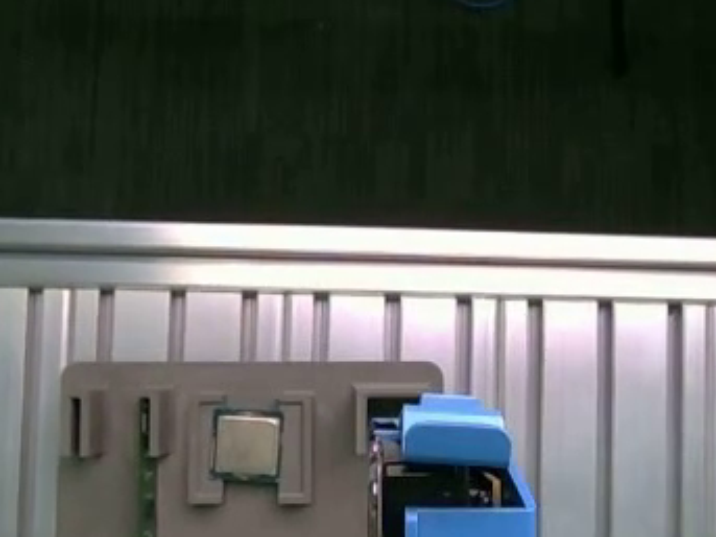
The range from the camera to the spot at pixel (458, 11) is 134.4 cm.
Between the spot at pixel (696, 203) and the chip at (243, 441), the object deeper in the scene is the spot at pixel (696, 203).
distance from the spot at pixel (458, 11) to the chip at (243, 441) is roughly 106.3 cm
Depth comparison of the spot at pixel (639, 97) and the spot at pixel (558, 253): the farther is the spot at pixel (639, 97).
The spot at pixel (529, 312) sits 46.0 cm from the camera.
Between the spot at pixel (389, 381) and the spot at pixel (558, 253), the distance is 11.9 cm.
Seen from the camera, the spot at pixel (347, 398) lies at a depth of 44.5 cm.
